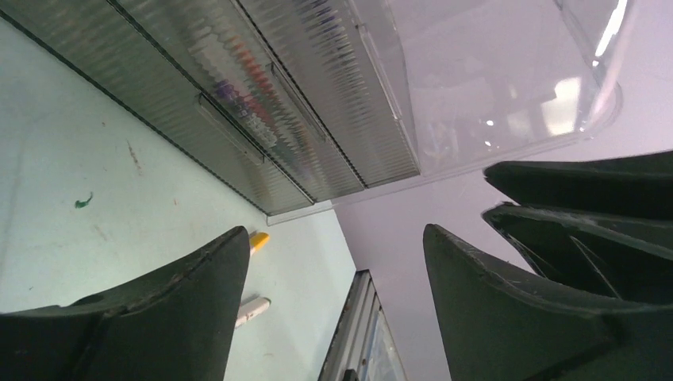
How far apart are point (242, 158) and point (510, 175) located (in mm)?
184

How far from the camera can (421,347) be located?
644 mm

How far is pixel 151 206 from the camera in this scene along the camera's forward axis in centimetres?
21.7

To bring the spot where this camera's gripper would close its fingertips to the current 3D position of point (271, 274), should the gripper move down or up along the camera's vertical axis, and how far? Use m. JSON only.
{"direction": "down", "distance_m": 0.061}

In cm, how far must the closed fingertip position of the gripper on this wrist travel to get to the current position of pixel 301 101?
10.2

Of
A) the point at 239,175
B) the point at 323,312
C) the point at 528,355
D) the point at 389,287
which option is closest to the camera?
the point at 528,355

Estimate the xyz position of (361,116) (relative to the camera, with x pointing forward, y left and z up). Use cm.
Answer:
(22.8, -1.5, 5.0)

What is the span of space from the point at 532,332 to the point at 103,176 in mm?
215

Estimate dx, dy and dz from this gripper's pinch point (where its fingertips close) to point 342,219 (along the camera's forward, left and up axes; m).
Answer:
(0.451, -0.009, -0.031)

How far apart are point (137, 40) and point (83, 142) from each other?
6.4 cm

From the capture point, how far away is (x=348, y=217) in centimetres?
59.8

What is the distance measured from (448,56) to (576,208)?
233 millimetres

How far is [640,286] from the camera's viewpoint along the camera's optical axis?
0.500ft

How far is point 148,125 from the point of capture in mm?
230

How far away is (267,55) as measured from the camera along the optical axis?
0.19m

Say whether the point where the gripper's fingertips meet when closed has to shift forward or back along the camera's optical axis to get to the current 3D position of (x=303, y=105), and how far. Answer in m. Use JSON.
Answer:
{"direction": "forward", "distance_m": 0.068}

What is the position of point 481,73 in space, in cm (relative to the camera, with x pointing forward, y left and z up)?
(33.9, -14.3, 11.8)

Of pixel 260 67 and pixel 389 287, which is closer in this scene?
pixel 260 67

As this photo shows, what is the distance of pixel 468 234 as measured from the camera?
22.06 inches

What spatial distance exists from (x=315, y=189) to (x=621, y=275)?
21.5 centimetres

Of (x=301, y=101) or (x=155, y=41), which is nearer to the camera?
(x=155, y=41)

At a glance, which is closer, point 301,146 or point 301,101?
point 301,101

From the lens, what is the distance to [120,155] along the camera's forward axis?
0.20 m

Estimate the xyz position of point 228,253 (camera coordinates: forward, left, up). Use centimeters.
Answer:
(12.1, 3.9, -2.2)

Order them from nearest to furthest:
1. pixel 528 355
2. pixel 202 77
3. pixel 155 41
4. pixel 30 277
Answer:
pixel 528 355 → pixel 30 277 → pixel 155 41 → pixel 202 77

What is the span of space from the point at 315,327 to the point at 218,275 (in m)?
0.30

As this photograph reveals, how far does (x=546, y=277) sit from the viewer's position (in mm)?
169
